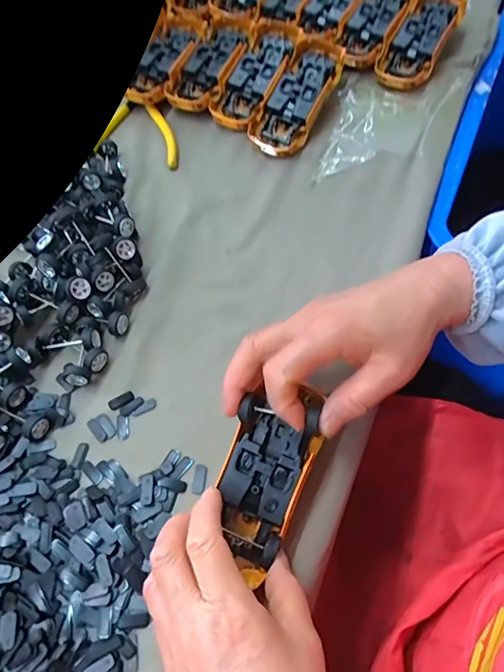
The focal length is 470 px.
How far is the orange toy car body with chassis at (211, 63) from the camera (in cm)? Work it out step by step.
Edges: (229, 25), (178, 109)
Real size ≈ 10.9 cm
Apparent size = √((229 - 178)² + (109 - 25)²) = 98 px
Distance from the camera = focal length · real size / apparent size = 470 · 10.9 / 98 = 52.3 cm
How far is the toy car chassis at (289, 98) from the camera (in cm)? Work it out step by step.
Edges: (331, 42), (265, 153)
Real size ≈ 13.1 cm
Apparent size = √((331 - 265)² + (153 - 42)²) = 129 px
Distance from the camera = focal length · real size / apparent size = 470 · 13.1 / 129 = 47.7 cm
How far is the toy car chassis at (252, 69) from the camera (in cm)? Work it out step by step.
Edges: (284, 27), (221, 126)
Real size ≈ 12.5 cm
Apparent size = √((284 - 221)² + (126 - 27)²) = 117 px
Distance from the camera = focal length · real size / apparent size = 470 · 12.5 / 117 = 50.2 cm
